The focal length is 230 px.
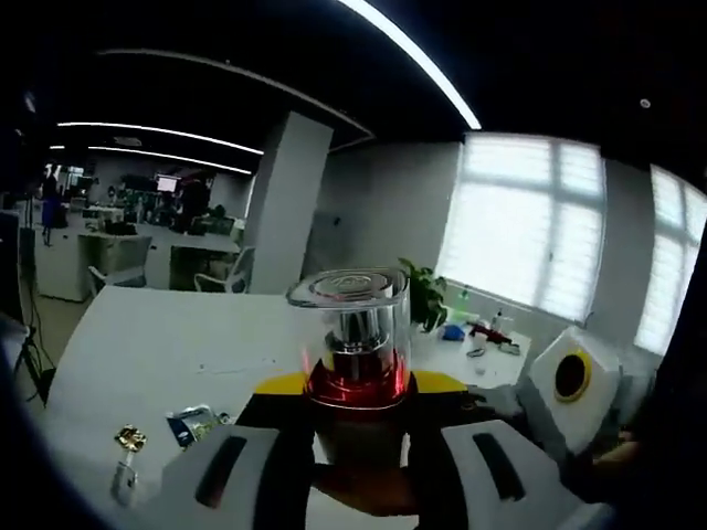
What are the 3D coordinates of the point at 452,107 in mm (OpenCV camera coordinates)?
(1151, -1915, 2224)

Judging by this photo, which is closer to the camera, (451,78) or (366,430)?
(366,430)

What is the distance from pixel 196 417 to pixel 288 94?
348.4cm

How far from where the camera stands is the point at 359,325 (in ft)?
0.266

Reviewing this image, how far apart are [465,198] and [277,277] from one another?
2.595 metres

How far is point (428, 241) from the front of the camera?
2.622m

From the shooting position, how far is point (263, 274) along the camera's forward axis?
115.19 inches

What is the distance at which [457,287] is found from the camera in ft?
7.559

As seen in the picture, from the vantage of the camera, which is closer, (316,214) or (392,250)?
(392,250)

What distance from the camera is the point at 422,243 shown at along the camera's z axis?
2.668 metres

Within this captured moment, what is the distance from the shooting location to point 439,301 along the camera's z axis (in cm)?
99.2

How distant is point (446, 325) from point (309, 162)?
8.991 ft

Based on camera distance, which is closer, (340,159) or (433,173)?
(433,173)

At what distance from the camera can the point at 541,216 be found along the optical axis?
5.685ft

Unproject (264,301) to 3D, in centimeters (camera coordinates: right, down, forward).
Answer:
(-46.9, 18.9, 109.5)

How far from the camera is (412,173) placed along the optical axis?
285.0 cm

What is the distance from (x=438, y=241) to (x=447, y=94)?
1586mm

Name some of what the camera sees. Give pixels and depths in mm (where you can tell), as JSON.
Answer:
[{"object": "white bench", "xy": [155, 342]}, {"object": "small printed sachet", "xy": [197, 424], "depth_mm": 302}, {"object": "green potted plant", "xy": [425, 300], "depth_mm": 958}]
